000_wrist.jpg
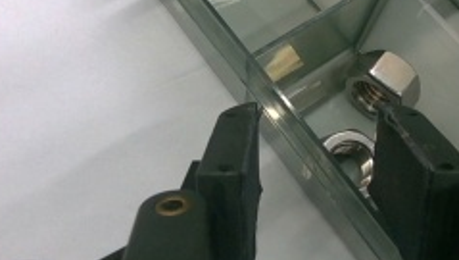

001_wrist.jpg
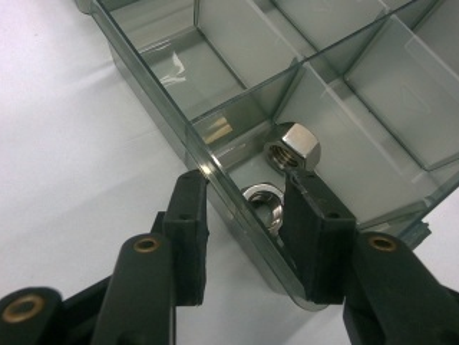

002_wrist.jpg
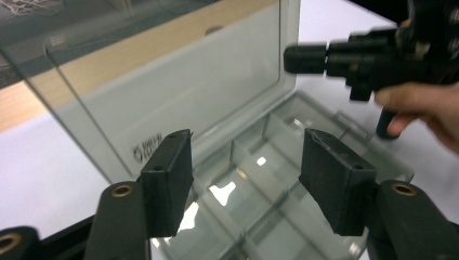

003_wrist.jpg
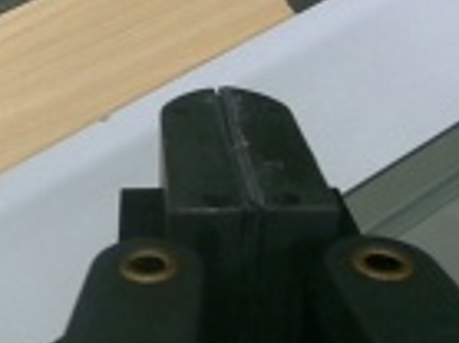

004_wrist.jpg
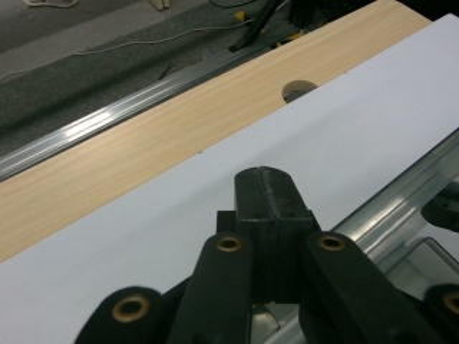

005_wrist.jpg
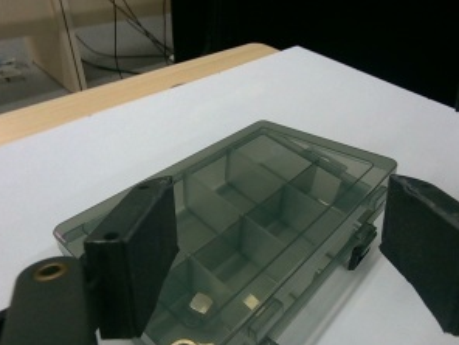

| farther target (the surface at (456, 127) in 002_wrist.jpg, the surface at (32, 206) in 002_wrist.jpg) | the surface at (32, 206) in 002_wrist.jpg |
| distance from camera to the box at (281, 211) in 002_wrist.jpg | 215 mm |
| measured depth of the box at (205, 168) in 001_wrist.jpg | 94 mm |
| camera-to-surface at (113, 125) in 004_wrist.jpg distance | 1171 mm |
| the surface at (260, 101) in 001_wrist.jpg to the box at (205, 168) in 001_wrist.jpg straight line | 39 mm |
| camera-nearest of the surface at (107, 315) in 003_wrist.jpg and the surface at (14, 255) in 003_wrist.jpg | the surface at (107, 315) in 003_wrist.jpg |
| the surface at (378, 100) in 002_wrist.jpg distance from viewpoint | 191 mm |
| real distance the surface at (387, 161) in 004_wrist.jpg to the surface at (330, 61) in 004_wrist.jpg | 173 mm |
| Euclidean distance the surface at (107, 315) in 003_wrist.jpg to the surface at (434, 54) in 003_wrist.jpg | 314 mm |
